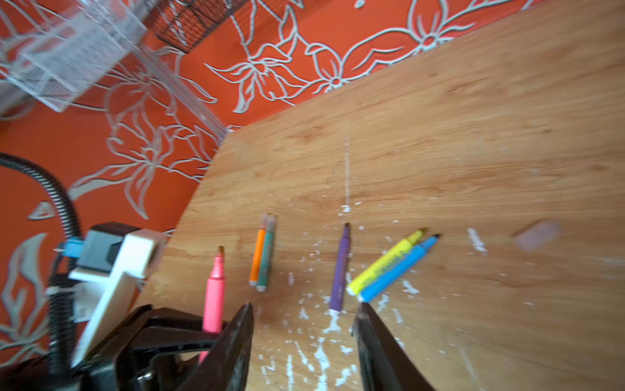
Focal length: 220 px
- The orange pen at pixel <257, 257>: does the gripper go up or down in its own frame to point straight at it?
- For pointing at the orange pen at pixel <257, 257>, the required vertical shift in the gripper frame is down.
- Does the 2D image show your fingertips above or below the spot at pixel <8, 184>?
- The fingertips appear below the spot at pixel <8, 184> in the 2D image.
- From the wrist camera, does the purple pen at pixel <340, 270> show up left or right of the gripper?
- Relative to the gripper, the purple pen at pixel <340, 270> is on the right.
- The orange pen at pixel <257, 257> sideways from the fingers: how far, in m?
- The side offset from the fingertips to the orange pen at pixel <257, 257> works out to 0.084 m to the left.
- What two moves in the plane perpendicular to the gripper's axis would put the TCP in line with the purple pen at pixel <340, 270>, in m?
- The alignment correction needed for the purple pen at pixel <340, 270> in the gripper frame is 0.052 m to the right and 0.143 m down.
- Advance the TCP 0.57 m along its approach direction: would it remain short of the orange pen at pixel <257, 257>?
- No
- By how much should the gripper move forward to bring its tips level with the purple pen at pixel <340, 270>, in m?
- The axial distance from the jaws to the purple pen at pixel <340, 270> is 0.161 m.
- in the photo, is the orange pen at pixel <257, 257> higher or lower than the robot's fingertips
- In the photo, the orange pen at pixel <257, 257> appears higher than the robot's fingertips.
